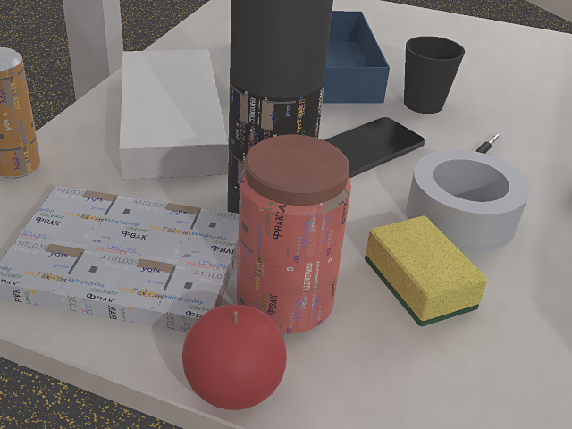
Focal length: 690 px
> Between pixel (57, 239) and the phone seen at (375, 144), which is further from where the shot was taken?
the phone seen at (375, 144)
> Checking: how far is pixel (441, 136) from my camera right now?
87.8 centimetres
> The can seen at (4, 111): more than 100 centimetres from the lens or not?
no
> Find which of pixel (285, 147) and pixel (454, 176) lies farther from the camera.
pixel (454, 176)
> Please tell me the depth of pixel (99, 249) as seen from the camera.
63.4 centimetres
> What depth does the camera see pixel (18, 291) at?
59.3 centimetres
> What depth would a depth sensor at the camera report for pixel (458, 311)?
62.4 centimetres
